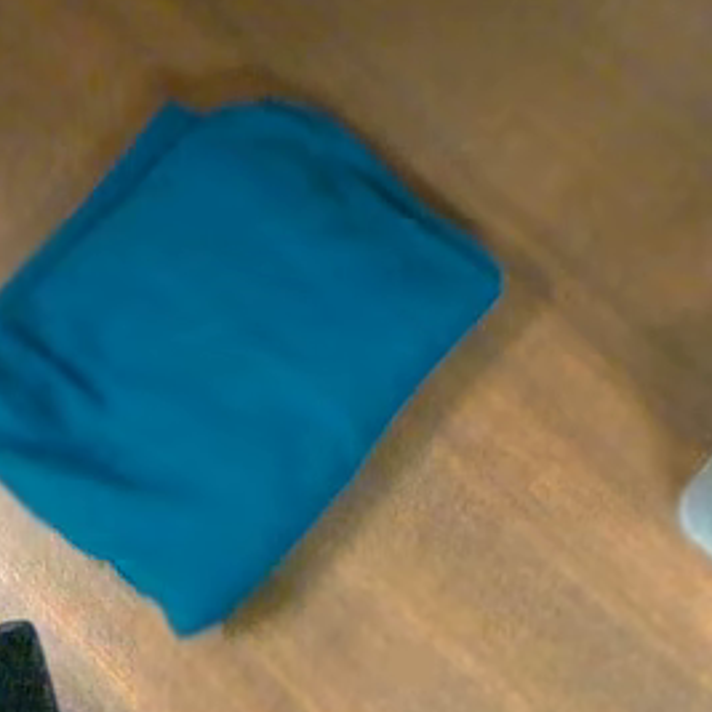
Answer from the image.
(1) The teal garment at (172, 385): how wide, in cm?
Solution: 24.1 centimeters
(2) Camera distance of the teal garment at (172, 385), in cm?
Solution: 40.3 centimeters
